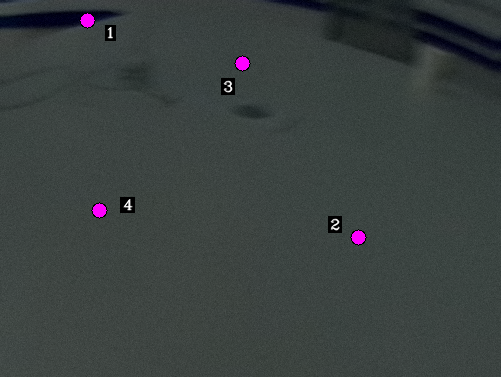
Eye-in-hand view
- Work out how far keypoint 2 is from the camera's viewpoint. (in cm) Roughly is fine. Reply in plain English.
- The camera is 28 centimetres from keypoint 2.
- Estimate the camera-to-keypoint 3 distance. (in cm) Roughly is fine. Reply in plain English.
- Keypoint 3 sits about 63 centimetres away.
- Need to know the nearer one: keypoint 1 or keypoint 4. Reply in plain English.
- Keypoint 4 is nearer.
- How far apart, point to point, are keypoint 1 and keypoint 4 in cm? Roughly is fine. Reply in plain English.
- Estimated: 303 centimetres.
